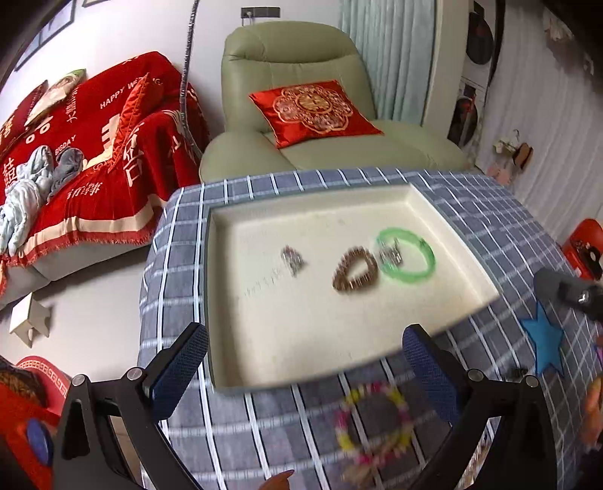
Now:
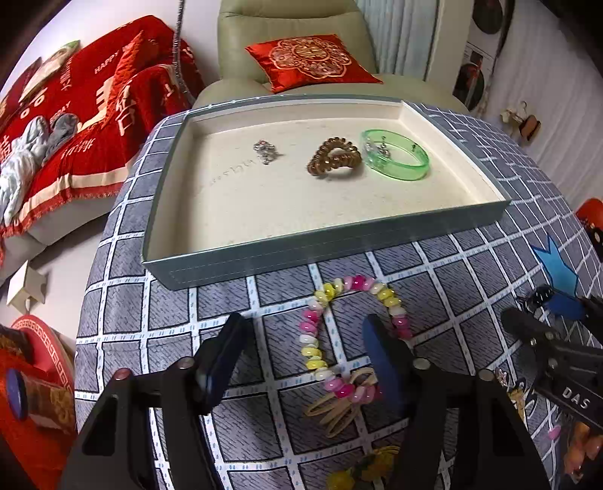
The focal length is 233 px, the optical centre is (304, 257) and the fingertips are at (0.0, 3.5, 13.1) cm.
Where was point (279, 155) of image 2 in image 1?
[304, 263]
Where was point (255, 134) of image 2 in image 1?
[278, 234]
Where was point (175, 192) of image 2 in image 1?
[215, 306]
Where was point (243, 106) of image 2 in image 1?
[263, 201]
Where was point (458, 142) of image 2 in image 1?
[461, 223]
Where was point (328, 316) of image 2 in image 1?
[355, 414]
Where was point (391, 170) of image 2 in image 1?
[403, 276]
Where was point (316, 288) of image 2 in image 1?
[344, 393]
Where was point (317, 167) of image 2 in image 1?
[342, 285]
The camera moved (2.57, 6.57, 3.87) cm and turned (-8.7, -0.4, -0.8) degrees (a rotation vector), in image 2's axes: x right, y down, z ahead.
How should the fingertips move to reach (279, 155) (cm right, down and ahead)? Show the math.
In image 1: (304, 263)
Lens distortion: too large to triangulate
Depth by eye ≈ 20.5 cm
Right of the camera ≈ -2.4 cm
Down from the camera ≈ -9.7 cm
Offset = (right, down, depth) − fingertips = (-2.4, -9.7, 20.5) − (0.0, 3.5, 13.1) = (-2.4, -13.2, 7.4) cm
Is that point where the fingertips would close? no
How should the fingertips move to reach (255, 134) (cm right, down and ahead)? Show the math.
In image 1: (278, 234)
Lens distortion: too large to triangulate
Depth by eye ≈ 23.1 cm
Right of the camera ≈ -5.4 cm
Down from the camera ≈ -13.8 cm
Offset = (right, down, depth) − fingertips = (-5.4, -13.8, 23.1) − (0.0, 3.5, 13.1) = (-5.4, -17.3, 10.0) cm
Is that point where the fingertips would close? no
